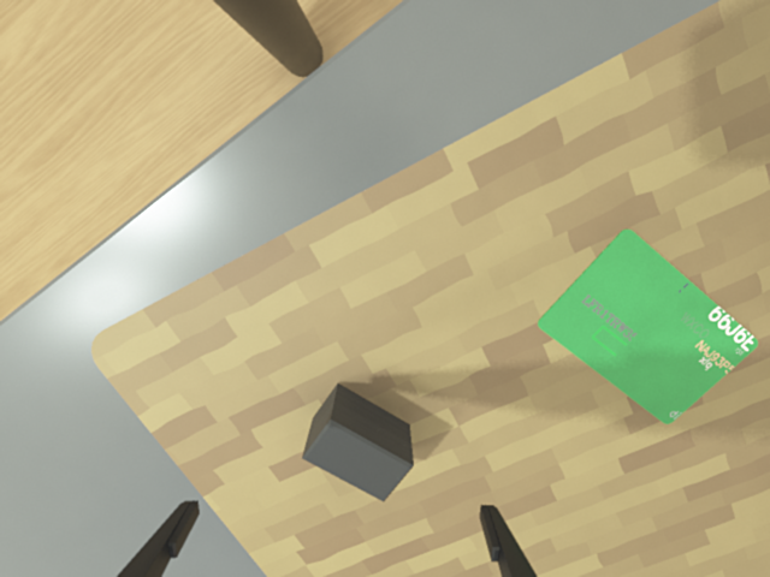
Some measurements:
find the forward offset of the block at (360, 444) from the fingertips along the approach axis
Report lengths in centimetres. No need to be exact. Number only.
4
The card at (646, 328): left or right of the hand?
right
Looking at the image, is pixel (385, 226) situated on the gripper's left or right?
right
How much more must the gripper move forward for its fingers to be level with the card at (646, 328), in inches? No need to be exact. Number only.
3
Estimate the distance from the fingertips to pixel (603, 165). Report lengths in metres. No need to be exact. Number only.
0.15
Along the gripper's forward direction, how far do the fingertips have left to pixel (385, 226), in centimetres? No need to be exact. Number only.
7
